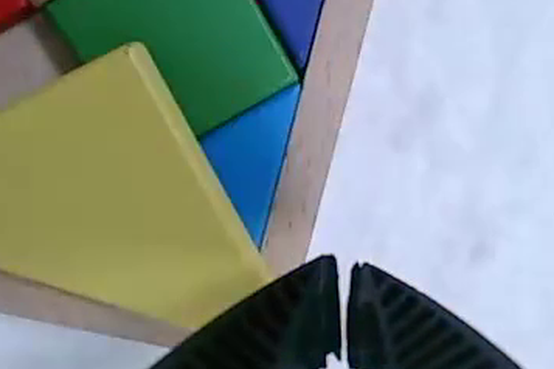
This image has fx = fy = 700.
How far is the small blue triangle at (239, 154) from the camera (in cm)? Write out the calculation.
Real span ≈ 1.6 cm
Endpoints: (203, 145), (281, 165)
Span in the image = sqrt((281 - 203)^2 + (165 - 145)^2) = 81 px
Distance from the camera = focal length * real span / span in the image = 700 * 1.6 / 81 = 13.8 cm
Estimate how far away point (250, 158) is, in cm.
14.1
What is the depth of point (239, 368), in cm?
10.1
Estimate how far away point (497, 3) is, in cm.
14.8
